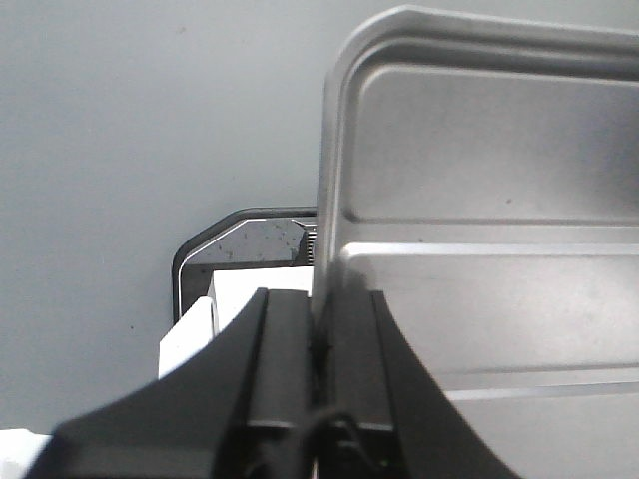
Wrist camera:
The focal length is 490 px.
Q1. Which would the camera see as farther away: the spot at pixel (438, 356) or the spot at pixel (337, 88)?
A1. the spot at pixel (438, 356)

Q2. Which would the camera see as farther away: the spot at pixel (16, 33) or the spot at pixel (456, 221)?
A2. the spot at pixel (16, 33)

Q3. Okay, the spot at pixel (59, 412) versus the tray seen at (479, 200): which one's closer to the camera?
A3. the tray seen at (479, 200)

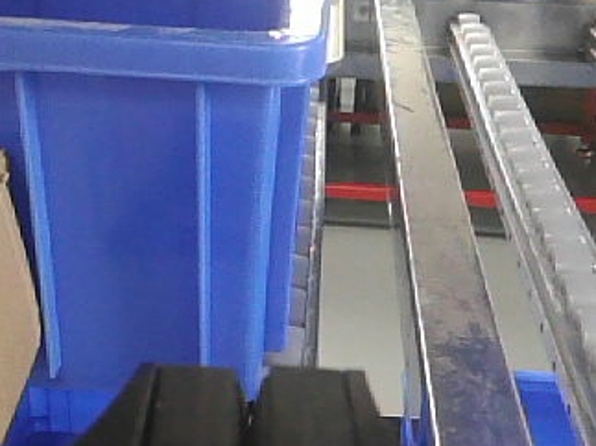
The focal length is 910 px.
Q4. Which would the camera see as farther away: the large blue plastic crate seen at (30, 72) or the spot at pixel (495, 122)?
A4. the spot at pixel (495, 122)

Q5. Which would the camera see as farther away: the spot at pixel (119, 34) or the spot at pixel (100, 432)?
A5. the spot at pixel (119, 34)

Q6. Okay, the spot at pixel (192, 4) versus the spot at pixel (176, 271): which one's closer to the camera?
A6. the spot at pixel (176, 271)

